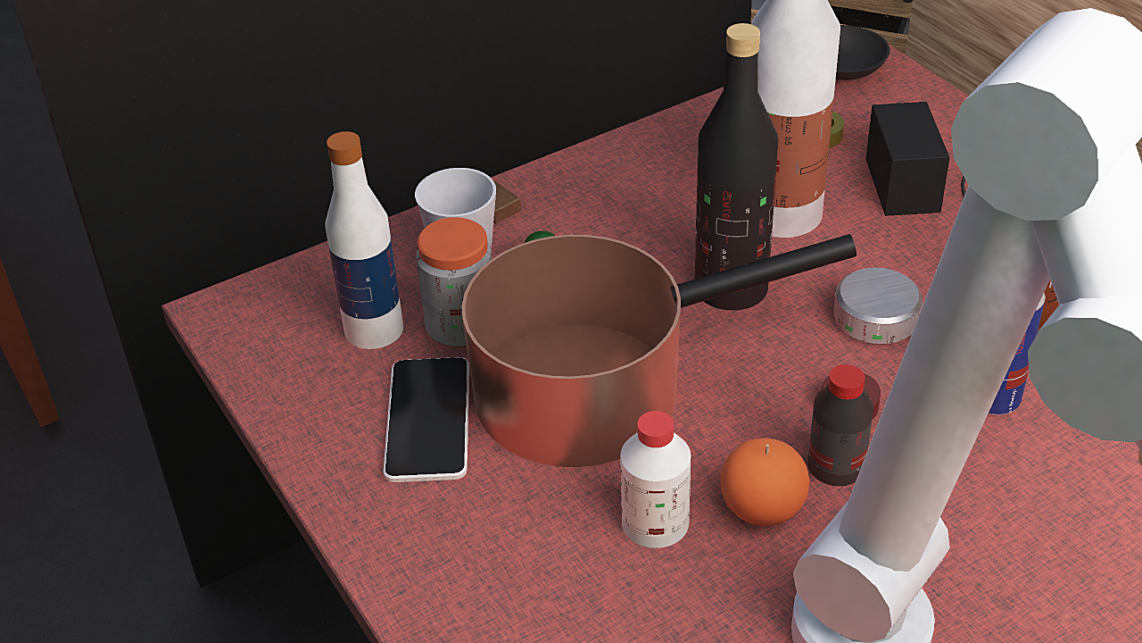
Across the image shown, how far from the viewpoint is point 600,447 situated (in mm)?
1359

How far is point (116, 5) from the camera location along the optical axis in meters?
1.627

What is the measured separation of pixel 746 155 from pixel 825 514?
0.340 m

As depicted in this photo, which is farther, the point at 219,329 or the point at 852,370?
the point at 219,329

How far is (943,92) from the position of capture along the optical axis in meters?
1.809

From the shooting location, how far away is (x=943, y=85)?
1820mm

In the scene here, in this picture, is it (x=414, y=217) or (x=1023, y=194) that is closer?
(x=1023, y=194)

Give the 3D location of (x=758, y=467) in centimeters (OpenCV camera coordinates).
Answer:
(15.9, 12.4, 127.2)

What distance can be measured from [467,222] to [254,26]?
0.450 metres

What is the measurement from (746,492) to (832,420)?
100 mm

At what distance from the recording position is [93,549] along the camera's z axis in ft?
7.453

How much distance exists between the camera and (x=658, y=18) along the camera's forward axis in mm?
2065

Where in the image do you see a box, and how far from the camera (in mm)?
(906, 158), 1584 mm

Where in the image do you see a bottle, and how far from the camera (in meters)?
[655, 483], 1.243 meters

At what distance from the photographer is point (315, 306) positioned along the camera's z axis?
1553mm

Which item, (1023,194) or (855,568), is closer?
(1023,194)

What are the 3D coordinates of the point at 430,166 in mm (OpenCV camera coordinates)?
(-187, -206, 1993)

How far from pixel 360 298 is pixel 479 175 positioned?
0.200 metres

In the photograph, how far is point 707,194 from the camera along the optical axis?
4.742 feet
